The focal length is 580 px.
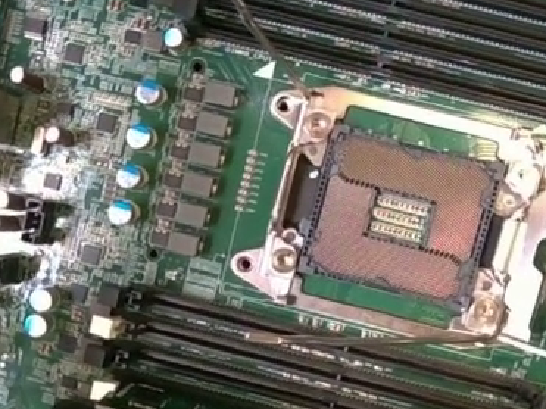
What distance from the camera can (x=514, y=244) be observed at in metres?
0.189

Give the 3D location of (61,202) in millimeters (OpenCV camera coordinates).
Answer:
(-75, -1, 205)

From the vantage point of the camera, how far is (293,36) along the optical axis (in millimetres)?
200

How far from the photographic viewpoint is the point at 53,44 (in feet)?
0.678

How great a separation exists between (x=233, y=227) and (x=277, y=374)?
5.4cm

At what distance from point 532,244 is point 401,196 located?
0.146 feet

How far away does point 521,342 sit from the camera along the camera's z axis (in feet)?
0.583

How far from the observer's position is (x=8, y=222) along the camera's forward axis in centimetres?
19.8

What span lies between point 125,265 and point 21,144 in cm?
5.7

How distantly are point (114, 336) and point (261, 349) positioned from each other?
0.163 feet

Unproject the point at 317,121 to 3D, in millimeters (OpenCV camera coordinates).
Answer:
(15, -27, 196)

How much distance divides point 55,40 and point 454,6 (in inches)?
5.38

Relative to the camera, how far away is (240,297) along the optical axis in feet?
0.659

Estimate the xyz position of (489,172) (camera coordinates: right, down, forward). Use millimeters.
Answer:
(72, -10, 195)

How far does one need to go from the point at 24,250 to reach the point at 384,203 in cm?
12.8

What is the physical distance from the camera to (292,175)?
0.655 feet

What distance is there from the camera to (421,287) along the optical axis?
19.5 centimetres

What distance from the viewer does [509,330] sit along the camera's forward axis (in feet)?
0.609
